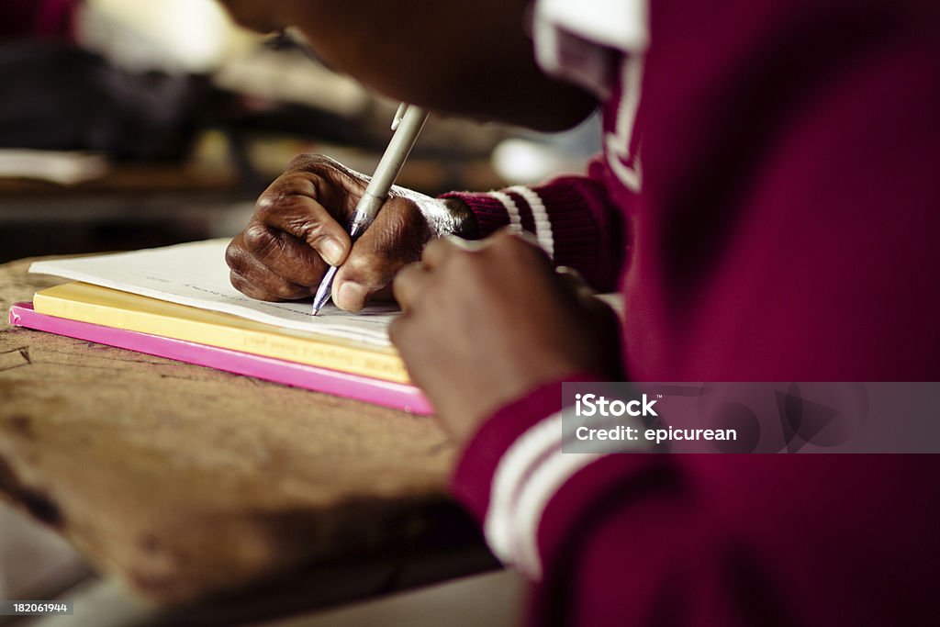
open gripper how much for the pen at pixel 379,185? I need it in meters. 0.010 meters
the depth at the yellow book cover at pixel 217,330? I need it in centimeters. 55.5 centimeters
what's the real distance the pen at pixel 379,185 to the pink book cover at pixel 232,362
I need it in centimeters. 13.3 centimeters
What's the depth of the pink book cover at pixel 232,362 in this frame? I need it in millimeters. 554 millimeters
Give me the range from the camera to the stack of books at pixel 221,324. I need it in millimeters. 554 millimeters
